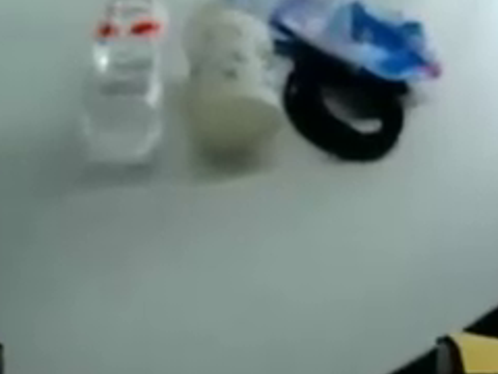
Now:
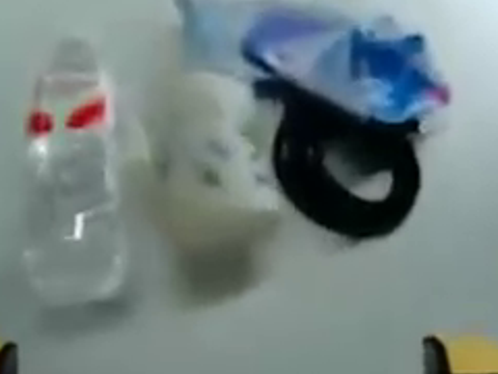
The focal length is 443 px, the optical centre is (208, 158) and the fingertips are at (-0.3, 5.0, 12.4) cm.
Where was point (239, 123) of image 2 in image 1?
[257, 48]
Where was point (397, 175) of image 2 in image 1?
[385, 122]
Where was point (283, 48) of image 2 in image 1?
[300, 15]
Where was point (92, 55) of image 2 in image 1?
out of view
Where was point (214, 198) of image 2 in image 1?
[232, 92]
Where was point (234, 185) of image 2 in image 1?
[249, 82]
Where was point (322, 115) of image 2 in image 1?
[326, 66]
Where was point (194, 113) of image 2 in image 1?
[225, 33]
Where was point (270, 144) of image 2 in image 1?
[282, 85]
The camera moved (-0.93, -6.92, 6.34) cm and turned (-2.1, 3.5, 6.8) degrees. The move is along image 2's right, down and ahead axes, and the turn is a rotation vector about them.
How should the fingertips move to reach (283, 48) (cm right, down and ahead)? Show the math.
Same point in image 1: (300, 15)
Lens distortion: too large to triangulate
Depth by eye ≈ 30.2 cm
Right of the camera ≈ 5.3 cm
Down from the camera ≈ -7.7 cm
Offset = (right, down, depth) − fingertips = (5.3, -7.7, 30.2) − (-0.3, 5.0, 12.4) = (5.6, -12.7, 17.8) cm
Would closing now pinch that exact spot? no
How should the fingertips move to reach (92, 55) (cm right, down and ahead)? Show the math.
Same point in image 1: out of view, so can't triangulate
Depth by eye ≈ 27.8 cm
Right of the camera ≈ -7.6 cm
Down from the camera ≈ -6.8 cm
Offset = (right, down, depth) − fingertips = (-7.6, -6.8, 27.8) − (-0.3, 5.0, 12.4) = (-7.3, -11.8, 15.4) cm
Would closing now pinch that exact spot? no
